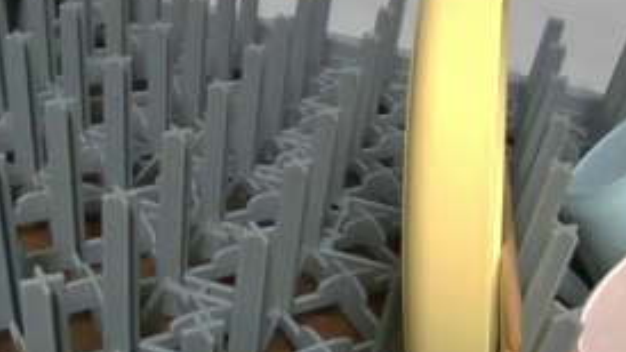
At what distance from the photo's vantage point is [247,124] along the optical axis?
0.433m

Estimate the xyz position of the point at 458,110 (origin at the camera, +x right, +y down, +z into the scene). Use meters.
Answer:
(0.033, -0.015, 0.176)

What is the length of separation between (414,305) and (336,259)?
0.189 metres

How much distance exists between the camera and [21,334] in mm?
306

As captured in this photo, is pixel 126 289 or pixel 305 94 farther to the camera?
pixel 305 94

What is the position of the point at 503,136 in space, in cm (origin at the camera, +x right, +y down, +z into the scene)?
(4.4, -0.9, 17.7)

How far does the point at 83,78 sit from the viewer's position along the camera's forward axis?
1.591 feet

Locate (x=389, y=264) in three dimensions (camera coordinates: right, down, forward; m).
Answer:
(0.039, 0.045, 0.379)

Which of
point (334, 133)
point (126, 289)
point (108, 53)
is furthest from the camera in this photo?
point (108, 53)

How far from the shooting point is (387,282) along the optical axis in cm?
36.4

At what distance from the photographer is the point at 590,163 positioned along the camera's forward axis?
0.380m

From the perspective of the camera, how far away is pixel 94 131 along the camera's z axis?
17.74 inches

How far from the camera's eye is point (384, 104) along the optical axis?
0.546 meters

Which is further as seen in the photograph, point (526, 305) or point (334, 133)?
point (334, 133)

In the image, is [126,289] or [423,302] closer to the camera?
[423,302]

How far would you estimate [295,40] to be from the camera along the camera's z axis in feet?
1.713

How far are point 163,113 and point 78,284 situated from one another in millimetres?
145

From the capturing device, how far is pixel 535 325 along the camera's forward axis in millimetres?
293

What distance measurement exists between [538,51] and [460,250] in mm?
389

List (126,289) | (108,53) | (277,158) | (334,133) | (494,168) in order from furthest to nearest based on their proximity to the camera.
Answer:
(108,53) > (277,158) > (334,133) > (126,289) > (494,168)

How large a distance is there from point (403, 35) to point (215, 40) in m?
0.150

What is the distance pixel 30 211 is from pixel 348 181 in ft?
0.608
